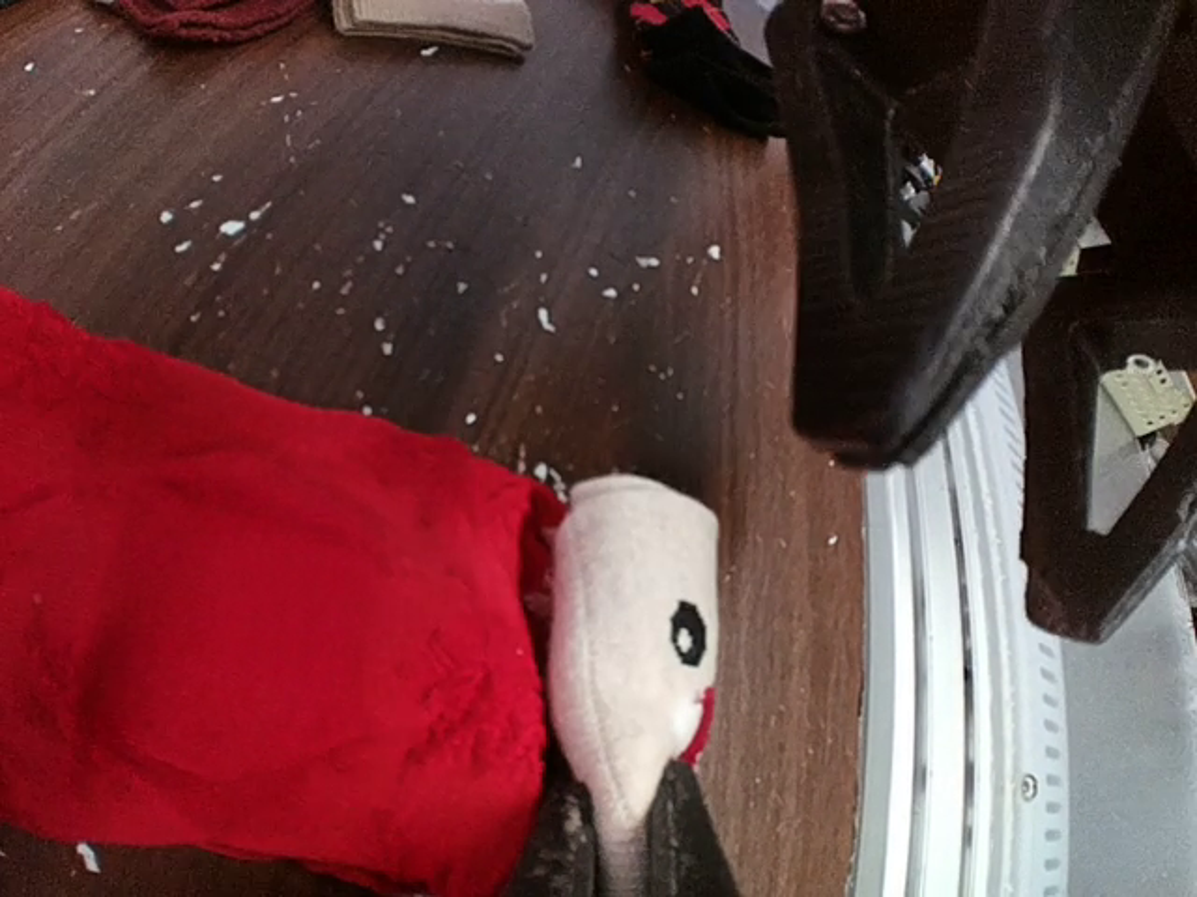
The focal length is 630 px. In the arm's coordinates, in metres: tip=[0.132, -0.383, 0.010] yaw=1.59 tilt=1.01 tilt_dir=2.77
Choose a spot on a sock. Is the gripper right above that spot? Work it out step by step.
Sock: at (496, 27)
Going straight down, the gripper lands at: (620, 787)
Offset right in the image ≈ -0.044 m
Offset up in the image ≈ 0.219 m
Image right, in the arm's axes = (cos(yaw), sin(yaw)) = (cos(1.59), sin(1.59)) = (-0.019, 1.000)
Image up, in the arm's axes = (-sin(yaw), cos(yaw)) = (-1.000, -0.019)
Move = offset right · image right + offset up · image up = -0.044 · (-0.019, 1.000) + 0.219 · (-1.000, -0.019) = (-0.218, -0.048) m
Target = tip + move = (0.132, -0.383) + (-0.218, -0.048) = (-0.086, -0.431) m
Distance to move = √((-0.218)² + (-0.048)²) = 0.223 m
Lined up (within 0.02 m)? 0.223 ≥ 0.02, so no
